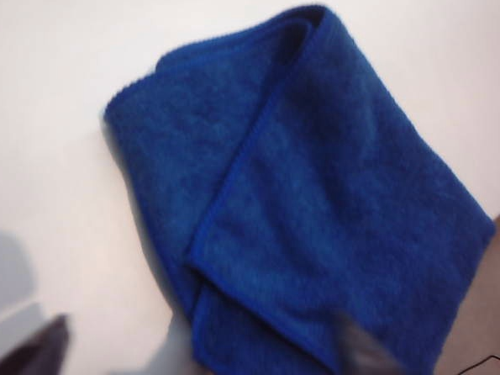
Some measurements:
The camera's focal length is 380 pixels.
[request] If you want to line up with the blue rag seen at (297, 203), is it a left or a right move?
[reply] I'd say right.
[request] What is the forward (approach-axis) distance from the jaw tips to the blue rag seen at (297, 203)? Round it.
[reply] 0.08m.
